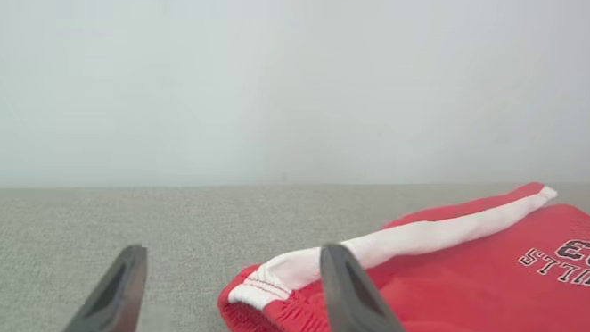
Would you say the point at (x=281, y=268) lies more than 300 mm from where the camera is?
No

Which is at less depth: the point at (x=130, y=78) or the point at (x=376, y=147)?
The point at (x=130, y=78) is closer.

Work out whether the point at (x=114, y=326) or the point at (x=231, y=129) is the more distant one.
That would be the point at (x=231, y=129).

